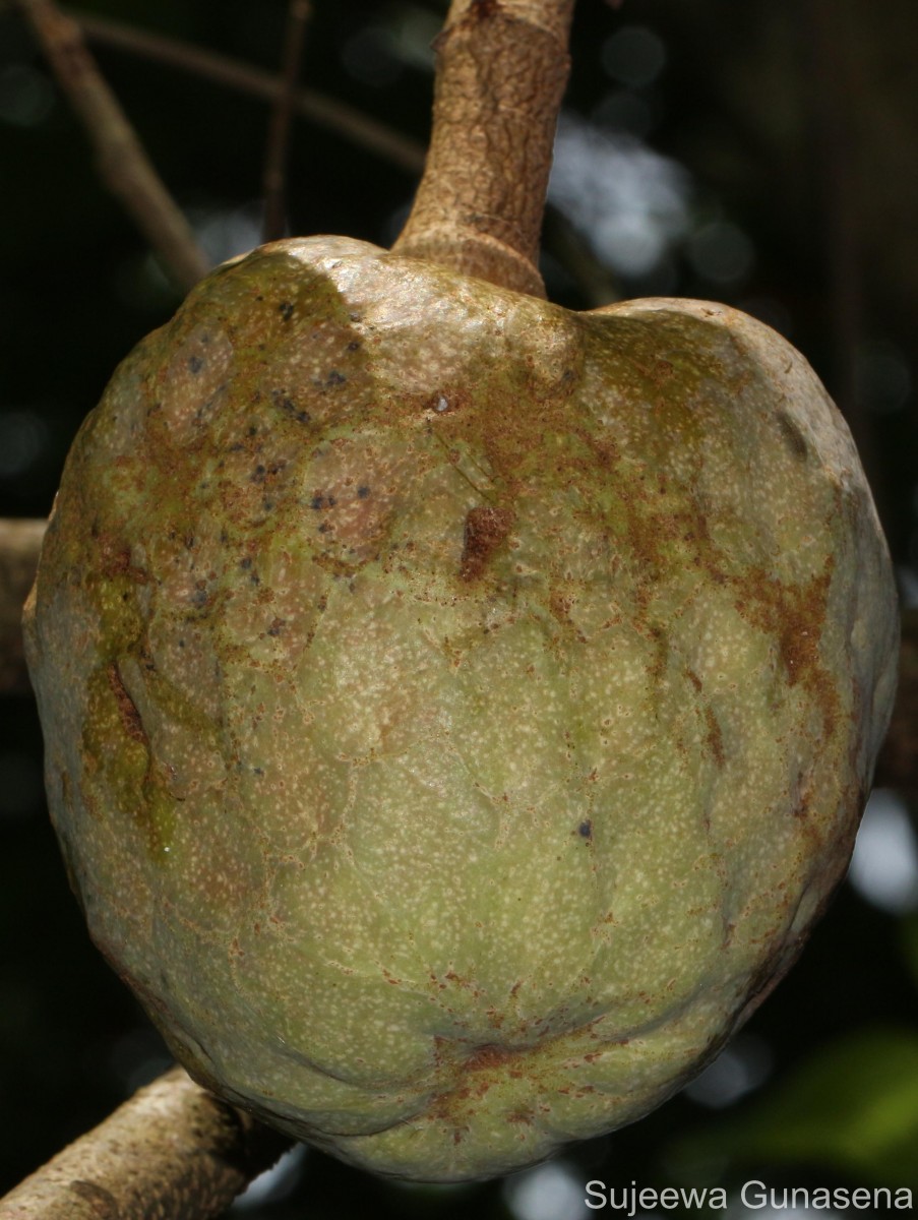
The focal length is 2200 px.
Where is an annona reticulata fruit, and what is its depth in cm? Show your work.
Position in the image: (460, 691)
Edge pixels: (444, 1175), (467, 282)
Size in the image = sqrt((467 - 444)^2 + (1175 - 282)^2) = 893 px
Physical size: about 10.0 cm
Depth = focal length * physical size / size in the image = 2200 * 10.0 / 893 = 24.6 cm
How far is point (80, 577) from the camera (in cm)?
25.6
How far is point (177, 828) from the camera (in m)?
0.245
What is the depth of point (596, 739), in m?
0.240
